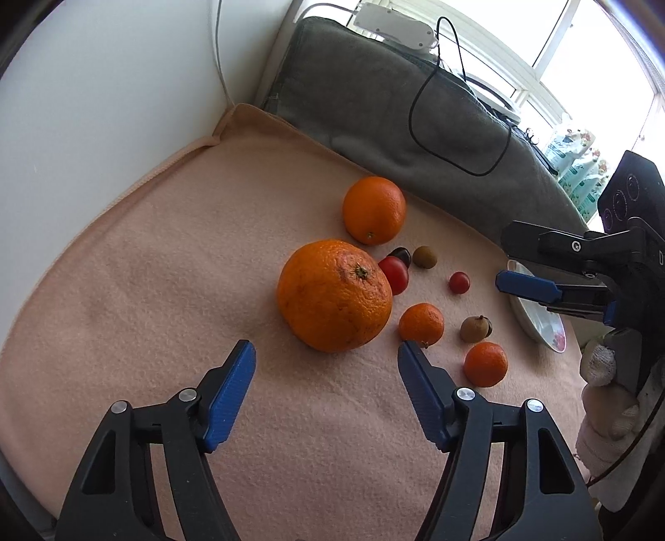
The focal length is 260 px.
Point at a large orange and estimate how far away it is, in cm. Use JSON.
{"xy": [333, 291], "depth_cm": 13.4}
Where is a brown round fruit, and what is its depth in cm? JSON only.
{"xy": [474, 329], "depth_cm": 21.4}
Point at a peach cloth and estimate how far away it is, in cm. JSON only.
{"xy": [146, 303], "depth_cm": 12.8}
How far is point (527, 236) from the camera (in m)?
0.095
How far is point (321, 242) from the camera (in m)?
0.155
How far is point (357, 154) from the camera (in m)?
0.337
